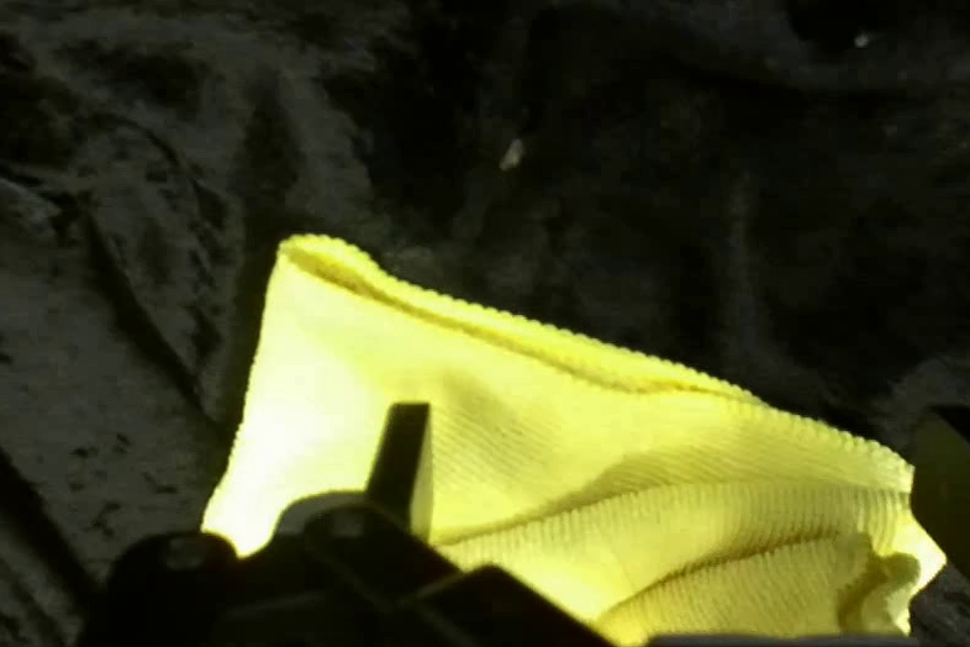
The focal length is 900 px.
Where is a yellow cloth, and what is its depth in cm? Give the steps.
Location: (696, 514)
Endpoints: (250, 385), (934, 575)
Size in the image = √((934 - 250)² + (575 - 385)²) = 710 px
Physical size ≈ 14.6 cm
Distance = focal length · physical size / size in the image = 900 · 14.6 / 710 = 18.5 cm
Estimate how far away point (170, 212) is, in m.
0.178
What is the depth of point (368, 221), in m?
0.172
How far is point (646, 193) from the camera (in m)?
0.170
